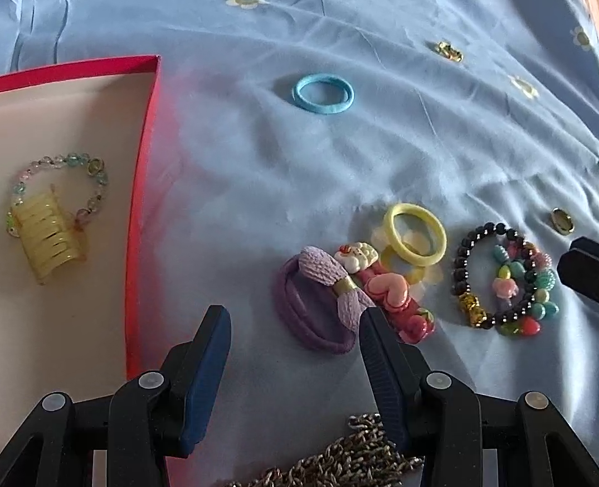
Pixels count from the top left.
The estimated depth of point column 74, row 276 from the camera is 13.8 cm.
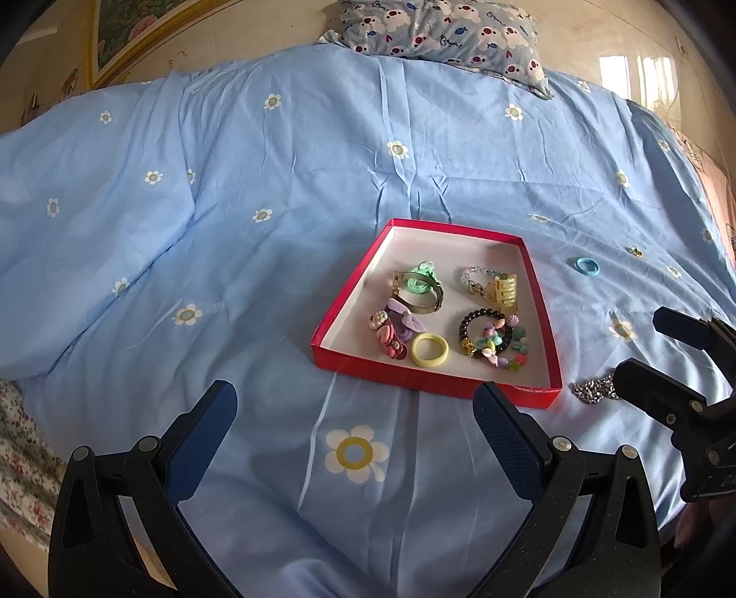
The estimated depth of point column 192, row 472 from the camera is 6.3 cm.
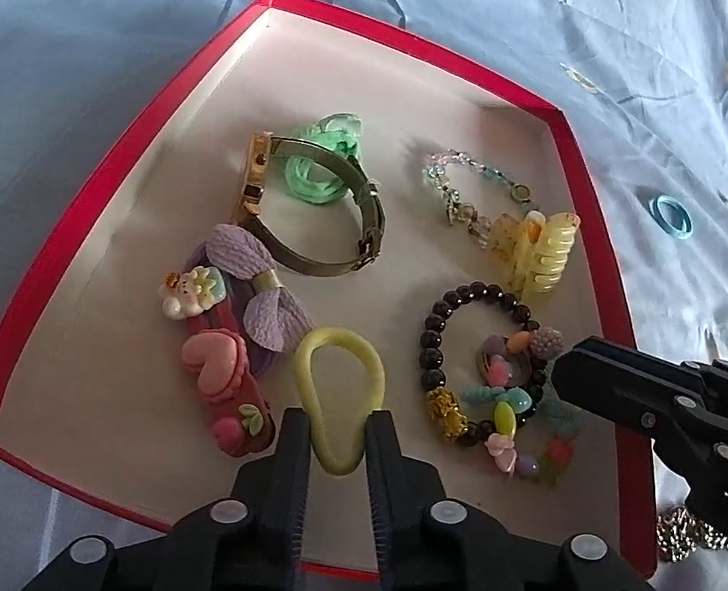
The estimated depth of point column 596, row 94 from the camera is 36.7 cm.
